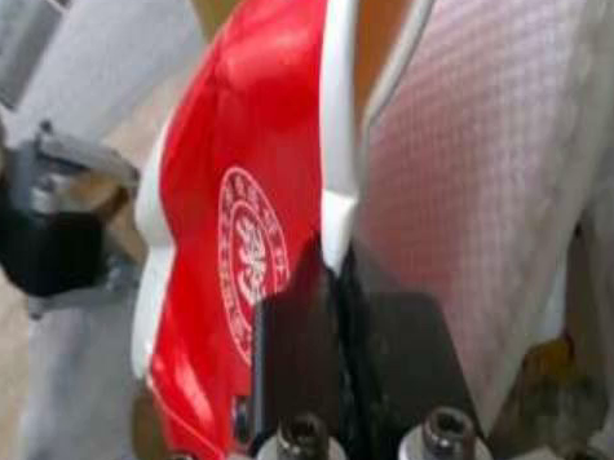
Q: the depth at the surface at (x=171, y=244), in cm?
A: 17.1 cm.
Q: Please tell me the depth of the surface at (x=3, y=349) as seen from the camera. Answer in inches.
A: 44.4 in.
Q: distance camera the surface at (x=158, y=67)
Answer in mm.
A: 1583 mm.
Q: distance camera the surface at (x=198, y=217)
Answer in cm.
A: 16.2 cm.
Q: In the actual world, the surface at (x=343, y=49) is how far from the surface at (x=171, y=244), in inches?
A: 3.0 in.
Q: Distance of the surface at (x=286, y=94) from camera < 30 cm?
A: Yes.
